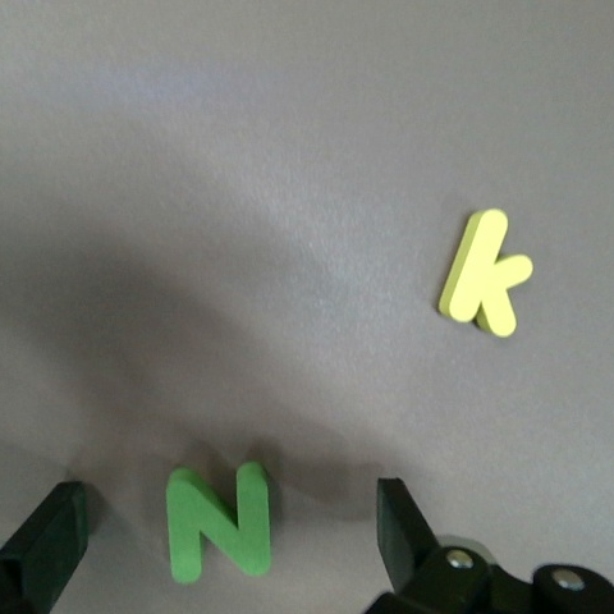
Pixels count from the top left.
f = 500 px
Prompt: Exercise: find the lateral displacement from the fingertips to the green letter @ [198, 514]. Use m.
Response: left by 0.008 m

